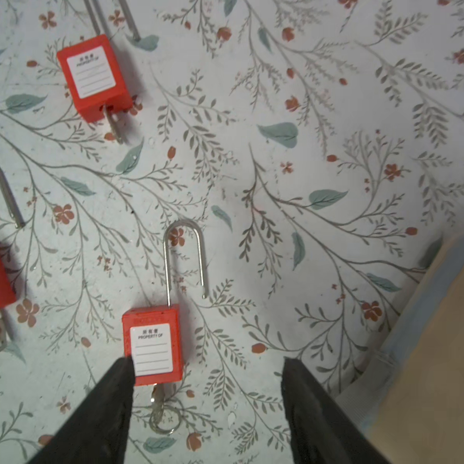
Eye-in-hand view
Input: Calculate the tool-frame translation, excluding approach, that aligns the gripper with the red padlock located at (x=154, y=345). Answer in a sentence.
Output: You'd move 3.6 cm left and 6.2 cm down.
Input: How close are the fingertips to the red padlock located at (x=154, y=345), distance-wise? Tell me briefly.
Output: Around 9.6 cm, I'd say.
